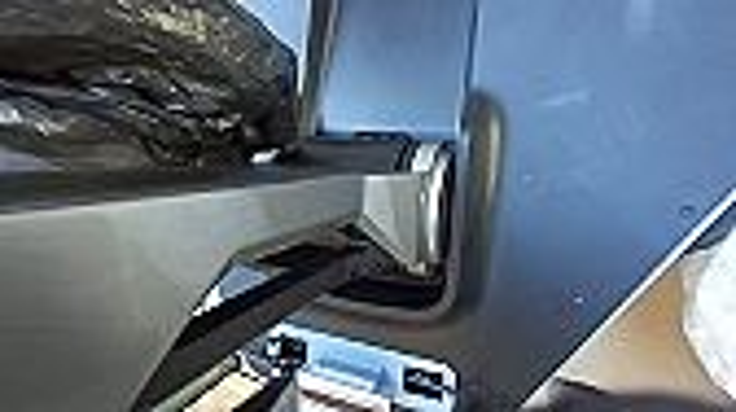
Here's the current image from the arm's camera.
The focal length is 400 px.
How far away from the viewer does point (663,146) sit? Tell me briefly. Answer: The camera sees point (663,146) at a depth of 336 millimetres.
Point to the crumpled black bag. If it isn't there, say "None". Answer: (142,81)
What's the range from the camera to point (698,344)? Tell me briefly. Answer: The scene depth at point (698,344) is 398 millimetres.
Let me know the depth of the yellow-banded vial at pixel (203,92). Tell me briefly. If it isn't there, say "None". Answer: None
